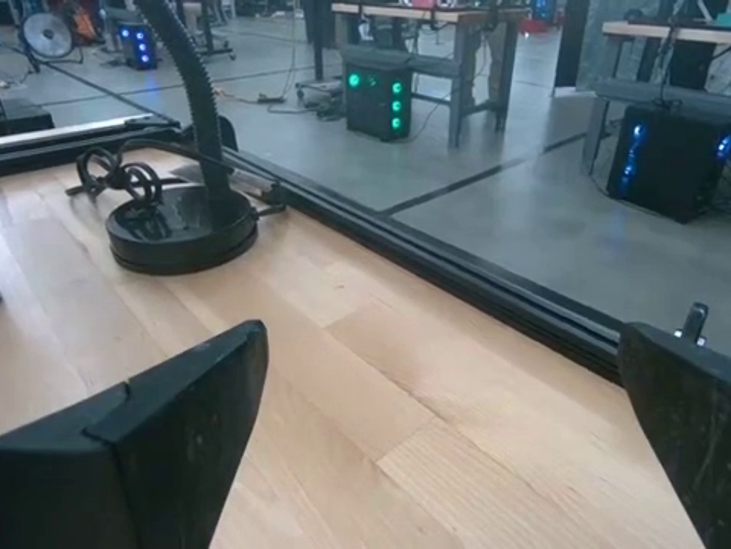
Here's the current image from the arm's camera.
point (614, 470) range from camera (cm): 24.9
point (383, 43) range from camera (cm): 370.6
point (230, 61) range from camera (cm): 484.5
